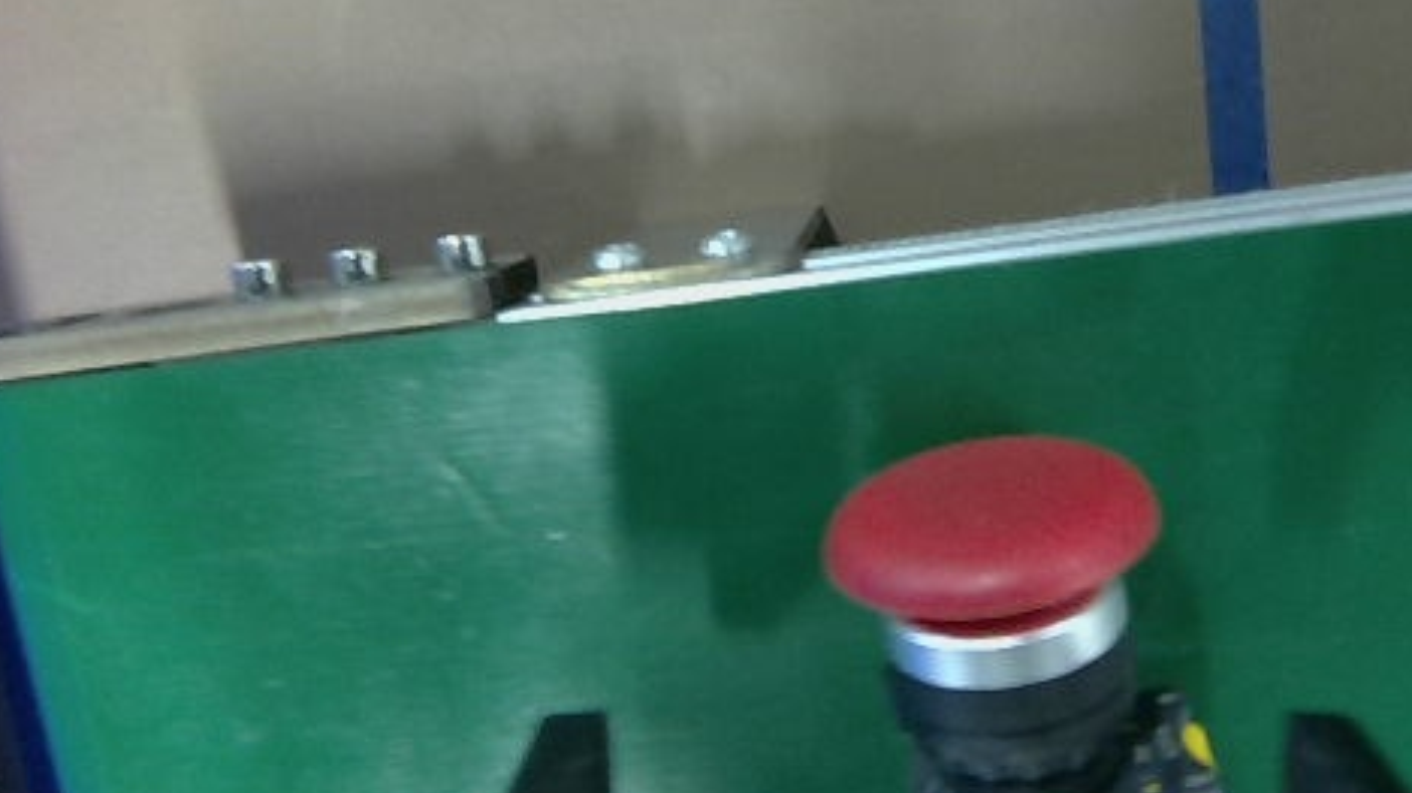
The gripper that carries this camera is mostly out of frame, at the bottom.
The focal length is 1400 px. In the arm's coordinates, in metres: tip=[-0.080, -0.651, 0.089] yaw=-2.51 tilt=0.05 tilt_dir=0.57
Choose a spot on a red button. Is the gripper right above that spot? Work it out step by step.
Red button: pixel (1006, 529)
Spot straight below the gripper: (963, 740)
Gap right in the image ≈ 0.006 m
Gap up in the image ≈ 0.024 m
Image right, in the arm's axes = (cos(yaw), sin(yaw)) = (cos(-2.51), sin(-2.51)) = (-0.807, -0.590)
Image up, in the arm's axes = (-sin(yaw), cos(yaw)) = (0.590, -0.807)
Move = gap right · image right + gap up · image up = 0.006 · (-0.807, -0.590) + 0.024 · (0.590, -0.807) = (0.009, -0.023) m
Goal = tip + move = (-0.080, -0.651) + (0.009, -0.023) = (-0.071, -0.674) m
Length of the move = √(0.009² + (-0.023)²) = 0.025 m
Lined up (within 0.02 m)? 0.025 ≥ 0.02, so no
